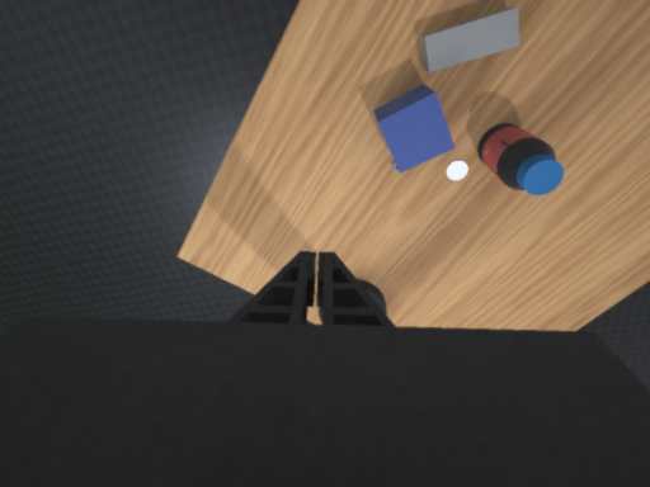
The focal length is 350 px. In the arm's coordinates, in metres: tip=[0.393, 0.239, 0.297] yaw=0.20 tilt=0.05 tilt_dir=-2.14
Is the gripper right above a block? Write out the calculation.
Block: pixel (414, 127)
Spot straight below the gripper: (335, 113)
Error right in the picture ≈ 0.069 m
Error up in the picture ≈ 0.001 m
Picture right, in the arm's axes = (cos(yaw), sin(yaw)) = (cos(0.20), sin(0.20)) = (0.980, 0.199)
Picture up, in the arm's axes = (-sin(yaw), cos(yaw)) = (-0.199, 0.980)
Move = error right * picture right + error up * picture up = 0.069 * (0.980, 0.199) + 0.001 * (-0.199, 0.980) = (0.067, 0.015) m
Goal = tip + move = (0.393, 0.239) + (0.067, 0.015) = (0.460, 0.254) m
Length of the move = sqrt(0.067^2 + 0.015^2) = 0.069 m
Lined up (within 0.02 m)? 0.069 >= 0.02, so no
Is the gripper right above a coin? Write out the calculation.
Coin: pixel (457, 170)
Spot straight below the gripper: (335, 113)
Error right in the picture ≈ 0.130 m
Error up in the picture ≈ -0.052 m
Picture right, in the arm's axes = (cos(yaw), sin(yaw)) = (cos(0.20), sin(0.20)) = (0.980, 0.199)
Picture up, in the arm's axes = (-sin(yaw), cos(yaw)) = (-0.199, 0.980)
Move = error right * picture right + error up * picture up = 0.130 * (0.980, 0.199) + (-0.052) * (-0.199, 0.980) = (0.138, -0.025) m
Goal = tip + move = (0.393, 0.239) + (0.138, -0.025) = (0.531, 0.214) m
Length of the move = sqrt(0.138^2 + (-0.025)^2) = 0.140 m
Lined up (within 0.02 m)? 0.140 >= 0.02, so no
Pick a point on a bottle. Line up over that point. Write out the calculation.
Bottle: pixel (521, 159)
Spot straight below the gripper: (335, 113)
Error right in the picture ≈ 0.155 m
Error up in the picture ≈ -0.015 m
Picture right, in the arm's axes = (cos(yaw), sin(yaw)) = (cos(0.20), sin(0.20)) = (0.980, 0.199)
Picture up, in the arm's axes = (-sin(yaw), cos(yaw)) = (-0.199, 0.980)
Move = error right * picture right + error up * picture up = 0.155 * (0.980, 0.199) + (-0.015) * (-0.199, 0.980) = (0.155, 0.016) m
Goal = tip + move = (0.393, 0.239) + (0.155, 0.016) = (0.548, 0.255) m
Length of the move = sqrt(0.155^2 + 0.016^2) = 0.156 m
Already lined up (within 0.02 m)? 0.156 >= 0.02, so no
